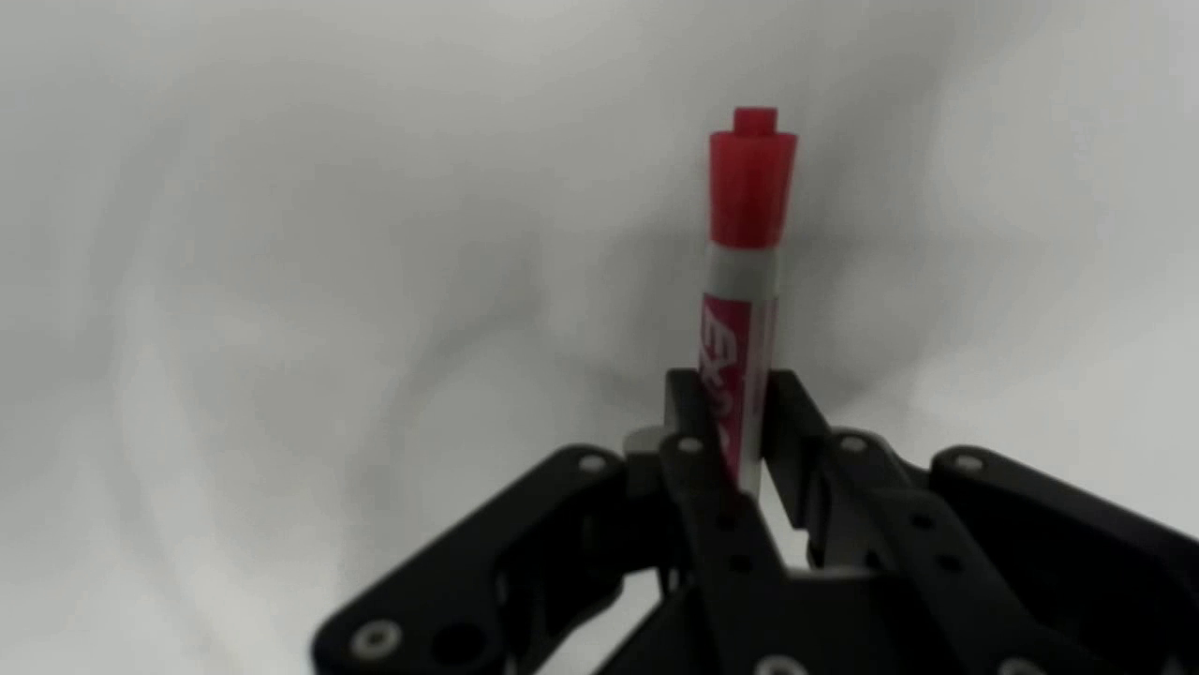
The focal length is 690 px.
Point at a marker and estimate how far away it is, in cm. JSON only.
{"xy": [751, 151], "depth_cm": 13.6}
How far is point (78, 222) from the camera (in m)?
0.170
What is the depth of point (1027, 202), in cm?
18.9
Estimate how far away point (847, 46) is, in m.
0.169
